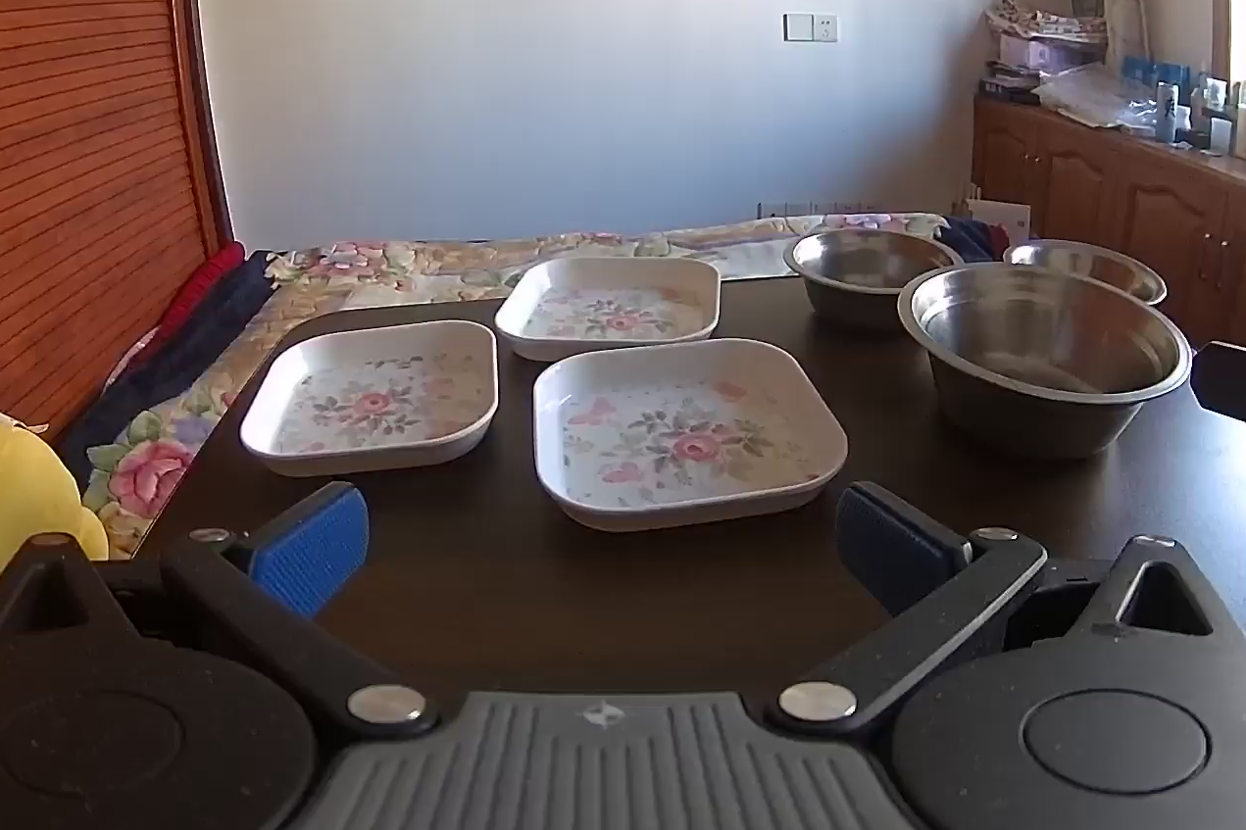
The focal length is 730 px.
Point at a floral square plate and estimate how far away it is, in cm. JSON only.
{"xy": [668, 435], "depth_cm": 37.4}
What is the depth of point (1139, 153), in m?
1.323
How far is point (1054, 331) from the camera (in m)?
0.398
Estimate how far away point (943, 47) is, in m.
2.009
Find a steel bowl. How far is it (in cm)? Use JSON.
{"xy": [1043, 360], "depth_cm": 40.4}
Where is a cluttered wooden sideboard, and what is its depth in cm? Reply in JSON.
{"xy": [1136, 205], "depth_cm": 135.3}
